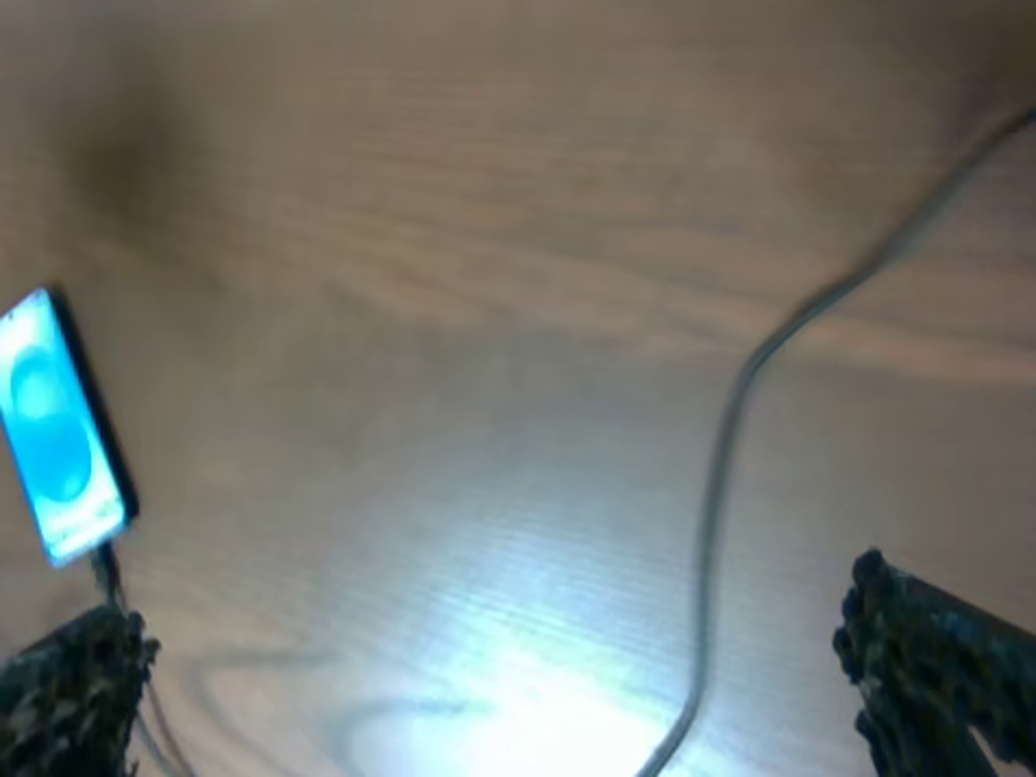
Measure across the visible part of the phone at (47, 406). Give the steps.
True size ≈ 15.9 cm
Endpoints: (13, 309), (97, 545)
Size in pixels = √((97 - 13)² + (545 - 309)²) = 251 px
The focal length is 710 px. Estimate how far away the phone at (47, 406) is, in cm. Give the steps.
Depth = focal length × true size / size in pixels = 710 × 15.9 / 251 = 45.0 cm
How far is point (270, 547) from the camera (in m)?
0.38
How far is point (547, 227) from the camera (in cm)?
32.6
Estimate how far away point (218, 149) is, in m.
0.40
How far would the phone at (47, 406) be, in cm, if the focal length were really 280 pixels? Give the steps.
Depth = focal length × true size / size in pixels = 280 × 15.9 / 251 = 17.7 cm
